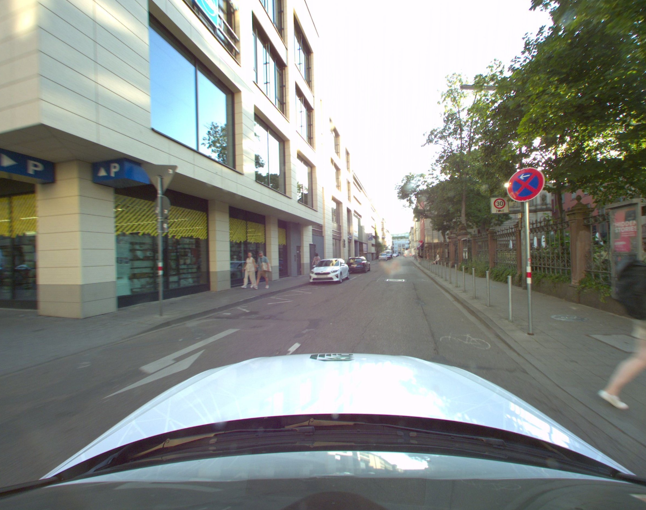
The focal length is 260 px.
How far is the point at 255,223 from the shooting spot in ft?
48.6

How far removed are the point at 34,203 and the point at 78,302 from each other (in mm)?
3435

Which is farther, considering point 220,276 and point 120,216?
point 220,276

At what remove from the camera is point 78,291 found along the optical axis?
6500mm

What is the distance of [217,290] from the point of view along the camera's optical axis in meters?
11.2

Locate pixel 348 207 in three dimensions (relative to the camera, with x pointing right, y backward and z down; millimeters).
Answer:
(3657, -37715, -6704)

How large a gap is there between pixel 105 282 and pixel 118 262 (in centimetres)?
66

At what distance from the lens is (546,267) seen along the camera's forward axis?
913cm

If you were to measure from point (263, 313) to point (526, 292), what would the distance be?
8.35 m

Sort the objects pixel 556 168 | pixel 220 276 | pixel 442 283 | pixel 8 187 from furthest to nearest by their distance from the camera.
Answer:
pixel 442 283 → pixel 220 276 → pixel 8 187 → pixel 556 168

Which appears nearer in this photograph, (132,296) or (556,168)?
(556,168)

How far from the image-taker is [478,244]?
53.0ft

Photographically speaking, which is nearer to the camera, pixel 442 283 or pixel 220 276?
pixel 220 276

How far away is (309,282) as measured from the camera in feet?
50.8

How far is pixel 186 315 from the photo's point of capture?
6783 mm

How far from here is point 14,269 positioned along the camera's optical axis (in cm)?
780

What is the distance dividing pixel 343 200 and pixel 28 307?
30213 millimetres

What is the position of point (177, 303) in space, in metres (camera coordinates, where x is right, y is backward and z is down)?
(-4.60, -8.45, 1.50)

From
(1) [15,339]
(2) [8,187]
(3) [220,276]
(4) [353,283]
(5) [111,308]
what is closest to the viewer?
(1) [15,339]

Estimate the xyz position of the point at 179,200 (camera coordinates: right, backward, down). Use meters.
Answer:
(-5.29, -9.80, -2.00)

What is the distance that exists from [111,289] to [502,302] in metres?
10.5

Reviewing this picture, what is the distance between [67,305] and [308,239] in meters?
15.8

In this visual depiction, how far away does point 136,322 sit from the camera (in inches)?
242
